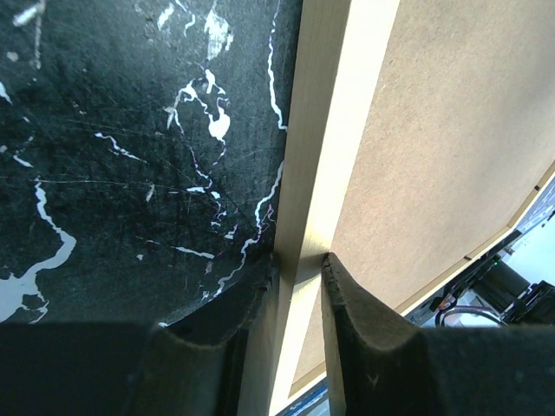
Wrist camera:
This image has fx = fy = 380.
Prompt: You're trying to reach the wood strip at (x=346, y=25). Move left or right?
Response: right

